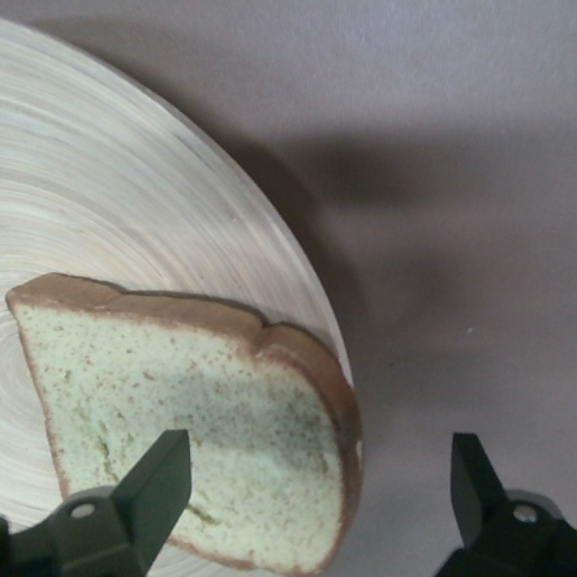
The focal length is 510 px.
tool tip to the bread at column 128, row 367 along axis: 2.8 centimetres
Up or down in image to aim the jaws at the bread: up
finger alignment to the brown crust at column 284, row 343: 1.4 centimetres left and 3.2 centimetres up
jaw alignment to the plate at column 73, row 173: 9.3 centimetres left and 9.1 centimetres up
the bread L/R of the gripper: left
the plate ahead of fingertips along the tool axis: 3.0 centimetres
fingers to the brown crust at column 284, row 343 forward along the gripper's axis: 1.2 centimetres
